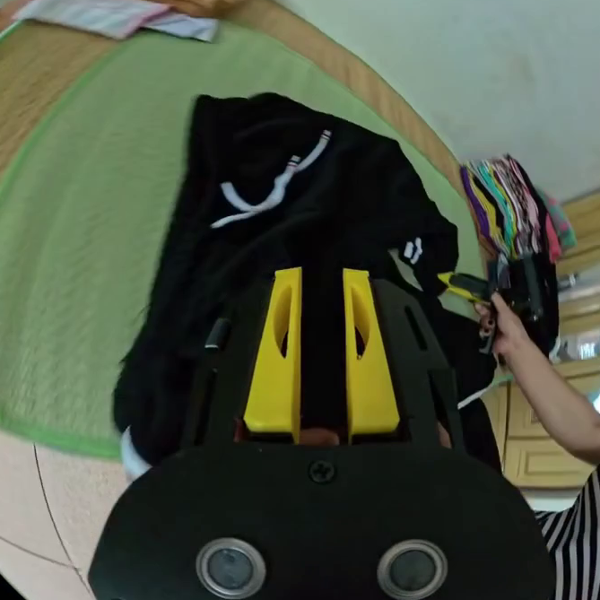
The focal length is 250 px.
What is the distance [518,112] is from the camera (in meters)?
0.642

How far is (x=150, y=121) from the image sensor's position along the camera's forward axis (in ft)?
0.825

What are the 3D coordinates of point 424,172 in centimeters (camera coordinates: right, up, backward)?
(41.2, 42.2, -70.8)

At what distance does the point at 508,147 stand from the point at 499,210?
424 millimetres

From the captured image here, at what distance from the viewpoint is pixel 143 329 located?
0.218 m

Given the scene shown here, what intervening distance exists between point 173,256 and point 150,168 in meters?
0.124

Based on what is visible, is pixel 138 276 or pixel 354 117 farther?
pixel 354 117

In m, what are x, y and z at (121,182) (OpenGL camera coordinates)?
(-0.207, 0.128, -0.228)

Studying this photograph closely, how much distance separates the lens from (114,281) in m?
0.215

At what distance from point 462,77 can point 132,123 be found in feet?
3.630

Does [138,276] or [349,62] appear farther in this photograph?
[349,62]

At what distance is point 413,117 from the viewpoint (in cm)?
77.8

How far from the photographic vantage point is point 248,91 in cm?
34.9

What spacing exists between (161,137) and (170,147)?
0.81 inches

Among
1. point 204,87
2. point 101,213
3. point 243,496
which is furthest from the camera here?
point 204,87

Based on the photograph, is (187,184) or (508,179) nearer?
(187,184)

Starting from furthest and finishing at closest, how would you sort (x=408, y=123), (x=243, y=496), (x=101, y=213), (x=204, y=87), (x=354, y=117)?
1. (x=408, y=123)
2. (x=354, y=117)
3. (x=204, y=87)
4. (x=101, y=213)
5. (x=243, y=496)

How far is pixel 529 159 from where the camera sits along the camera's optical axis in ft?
2.828

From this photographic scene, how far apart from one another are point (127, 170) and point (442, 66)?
1074 mm

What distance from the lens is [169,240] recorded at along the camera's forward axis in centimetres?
24.6

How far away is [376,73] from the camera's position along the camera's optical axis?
674 mm

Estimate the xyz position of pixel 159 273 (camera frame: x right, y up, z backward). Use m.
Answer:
(-0.145, 0.025, -0.237)

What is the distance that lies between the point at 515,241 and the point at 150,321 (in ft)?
4.368
